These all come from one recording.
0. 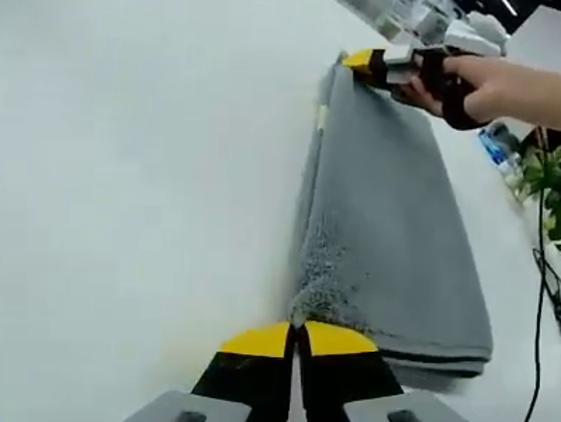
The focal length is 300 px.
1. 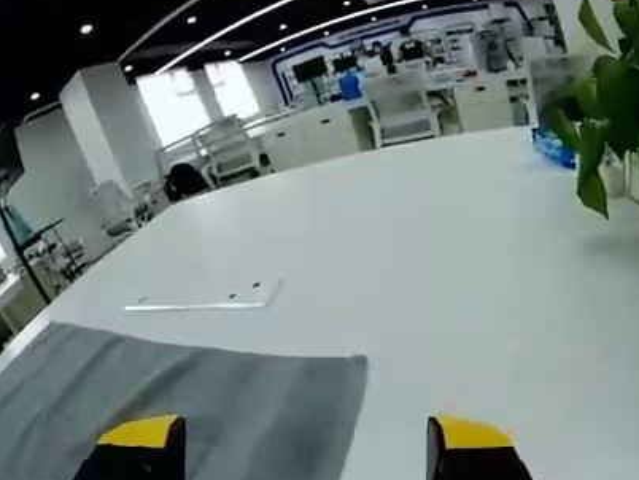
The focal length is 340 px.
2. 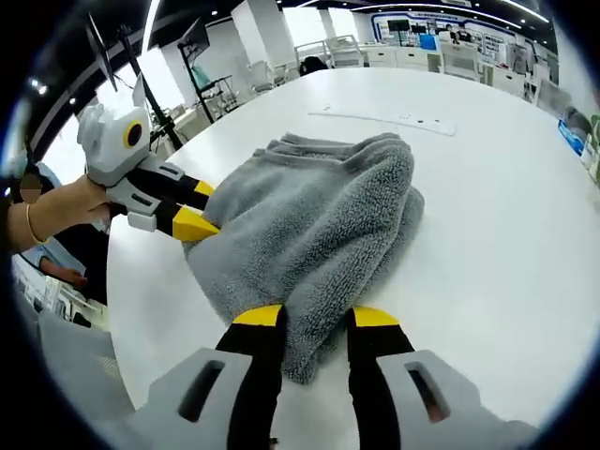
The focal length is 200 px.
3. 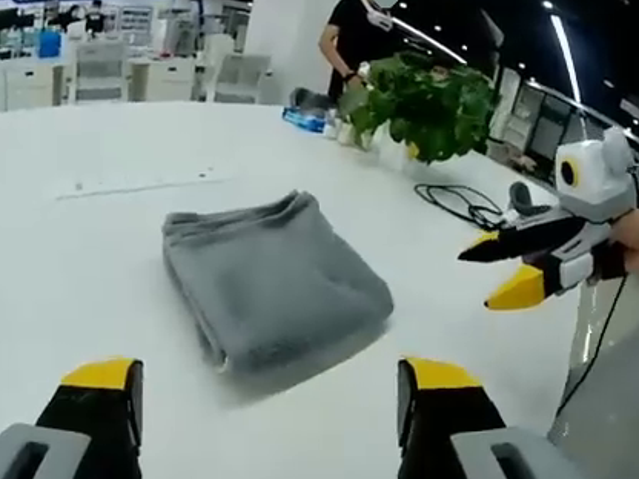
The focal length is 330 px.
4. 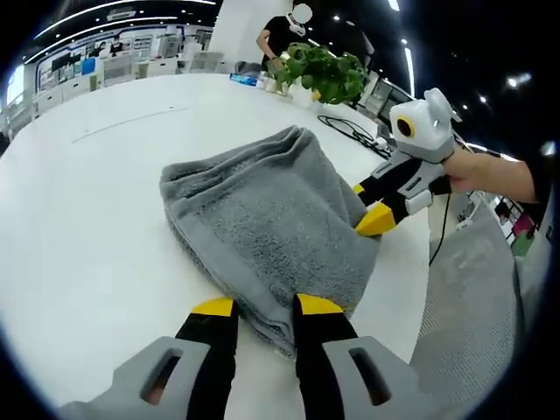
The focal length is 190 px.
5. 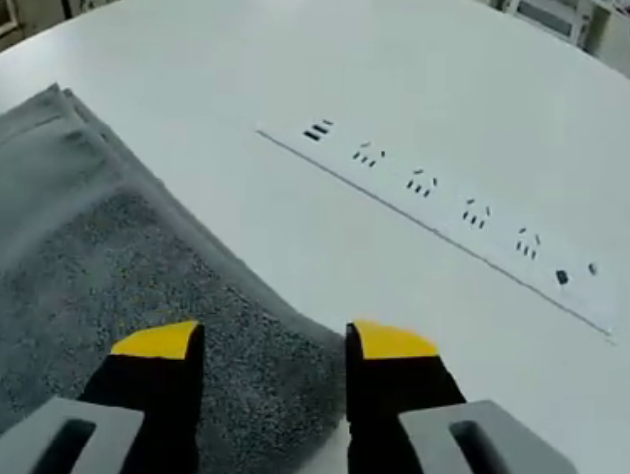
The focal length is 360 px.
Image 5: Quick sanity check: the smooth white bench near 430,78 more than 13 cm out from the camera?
yes
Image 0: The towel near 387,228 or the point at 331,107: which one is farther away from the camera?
point at 331,107
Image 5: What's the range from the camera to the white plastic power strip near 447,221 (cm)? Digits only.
21.0
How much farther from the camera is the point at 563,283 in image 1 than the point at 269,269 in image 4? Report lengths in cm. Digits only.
12.0
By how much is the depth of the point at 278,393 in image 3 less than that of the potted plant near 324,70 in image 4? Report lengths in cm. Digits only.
26.7
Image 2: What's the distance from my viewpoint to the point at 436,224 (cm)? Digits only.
14.9
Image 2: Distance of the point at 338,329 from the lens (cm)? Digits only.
11.0
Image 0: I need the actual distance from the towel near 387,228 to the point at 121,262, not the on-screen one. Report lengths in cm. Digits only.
14.9
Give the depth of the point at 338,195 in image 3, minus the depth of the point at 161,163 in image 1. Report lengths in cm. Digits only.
-226.7
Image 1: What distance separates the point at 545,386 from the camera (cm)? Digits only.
16.9
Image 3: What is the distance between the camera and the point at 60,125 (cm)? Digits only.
55.0
